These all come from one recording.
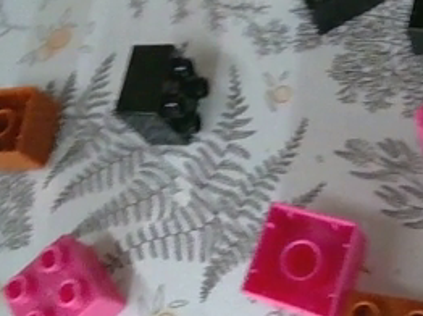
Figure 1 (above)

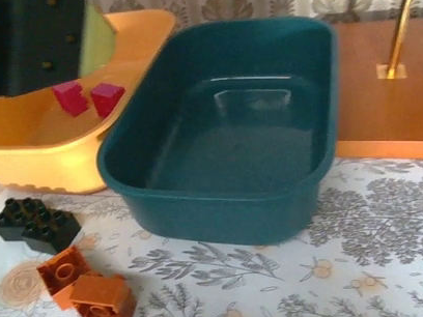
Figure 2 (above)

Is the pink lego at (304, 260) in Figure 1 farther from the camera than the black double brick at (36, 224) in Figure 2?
No.
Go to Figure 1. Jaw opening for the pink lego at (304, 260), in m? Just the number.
0.034
